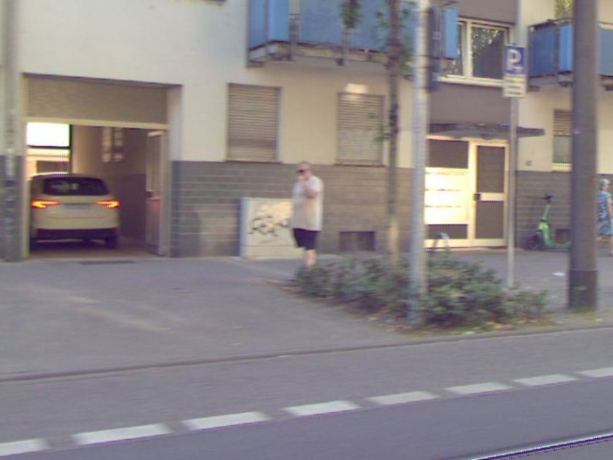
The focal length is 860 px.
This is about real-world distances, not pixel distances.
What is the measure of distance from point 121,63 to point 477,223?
824 centimetres

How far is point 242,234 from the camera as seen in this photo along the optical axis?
15565 mm

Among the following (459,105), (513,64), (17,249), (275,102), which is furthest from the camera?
(459,105)

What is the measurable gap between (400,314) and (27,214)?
9.45 m

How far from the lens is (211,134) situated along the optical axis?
15579 mm

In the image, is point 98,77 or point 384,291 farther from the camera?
point 98,77

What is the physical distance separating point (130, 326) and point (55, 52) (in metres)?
6.99

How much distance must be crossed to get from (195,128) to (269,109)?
4.89 feet

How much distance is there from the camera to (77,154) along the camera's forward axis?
2413cm

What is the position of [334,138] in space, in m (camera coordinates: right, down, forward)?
(0.56, -1.72, 16.72)

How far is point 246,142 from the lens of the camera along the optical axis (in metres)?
16.0

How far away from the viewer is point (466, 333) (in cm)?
894

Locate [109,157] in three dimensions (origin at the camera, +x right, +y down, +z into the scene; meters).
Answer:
(-4.47, -1.62, 20.21)

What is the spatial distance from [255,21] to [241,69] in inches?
39.6

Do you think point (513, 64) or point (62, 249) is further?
point (62, 249)

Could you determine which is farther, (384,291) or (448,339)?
(384,291)

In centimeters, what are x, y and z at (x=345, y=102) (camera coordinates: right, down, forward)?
(79, -240, 1677)

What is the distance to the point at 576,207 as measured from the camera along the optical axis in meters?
10.8

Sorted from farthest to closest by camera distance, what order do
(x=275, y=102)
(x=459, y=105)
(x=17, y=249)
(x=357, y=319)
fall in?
1. (x=459, y=105)
2. (x=275, y=102)
3. (x=17, y=249)
4. (x=357, y=319)

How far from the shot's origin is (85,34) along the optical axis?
14.6 metres

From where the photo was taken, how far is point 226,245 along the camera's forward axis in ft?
51.8

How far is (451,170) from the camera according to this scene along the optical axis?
59.0ft

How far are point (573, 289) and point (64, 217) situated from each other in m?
9.78
